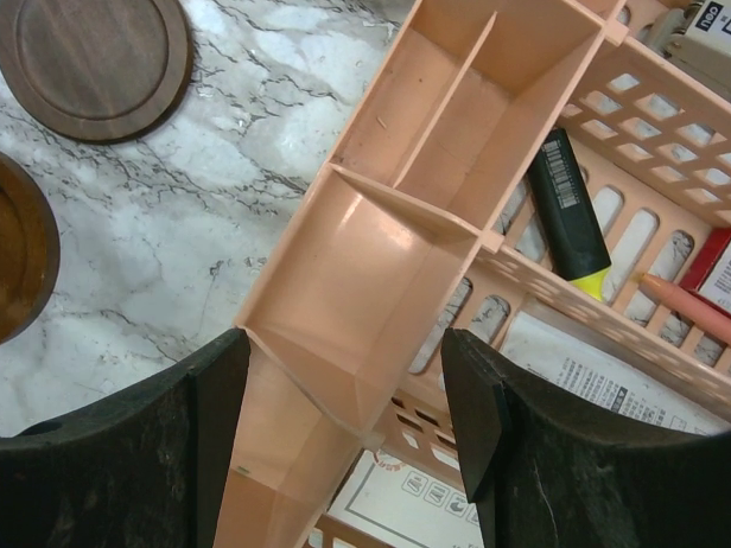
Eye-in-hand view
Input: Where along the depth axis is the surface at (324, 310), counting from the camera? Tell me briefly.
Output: Depth: 22 centimeters.
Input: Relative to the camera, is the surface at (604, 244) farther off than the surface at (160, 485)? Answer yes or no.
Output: yes
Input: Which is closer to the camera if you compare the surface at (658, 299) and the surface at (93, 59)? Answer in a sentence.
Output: Pretty sure it's the surface at (93, 59).
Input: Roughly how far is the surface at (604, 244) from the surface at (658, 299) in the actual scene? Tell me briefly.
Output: Somewhere around 5 centimeters.
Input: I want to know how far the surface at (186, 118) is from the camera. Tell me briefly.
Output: Depth: 23 centimeters.
